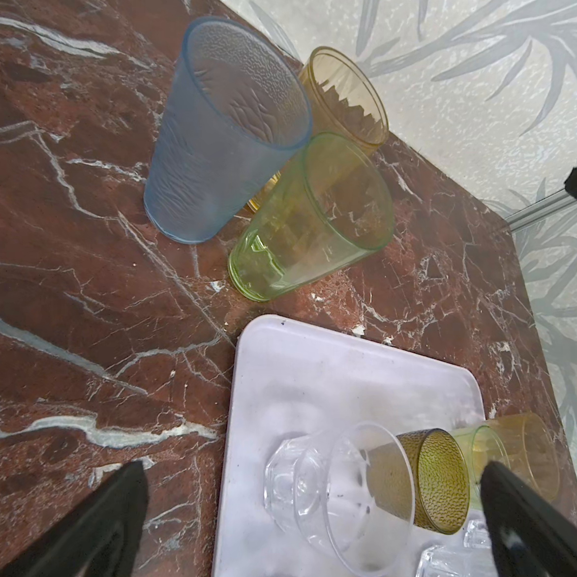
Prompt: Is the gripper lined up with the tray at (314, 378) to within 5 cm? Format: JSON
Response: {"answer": false}

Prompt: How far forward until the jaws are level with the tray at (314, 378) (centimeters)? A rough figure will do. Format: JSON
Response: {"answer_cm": 19}

